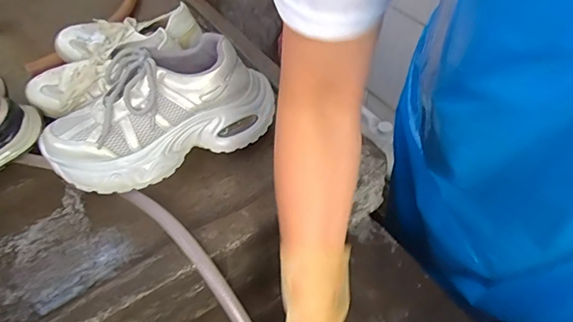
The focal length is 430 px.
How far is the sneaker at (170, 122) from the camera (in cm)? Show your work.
Edges: (47, 160), (261, 73)
Physical span parallel to the image plane ≈ 27.9 cm
Span in pixels = √((261 − 47)² + (160 − 73)²) = 231 px
Distance = focal length × physical span / span in pixels = 430 × 27.9 / 231 = 51.9 cm
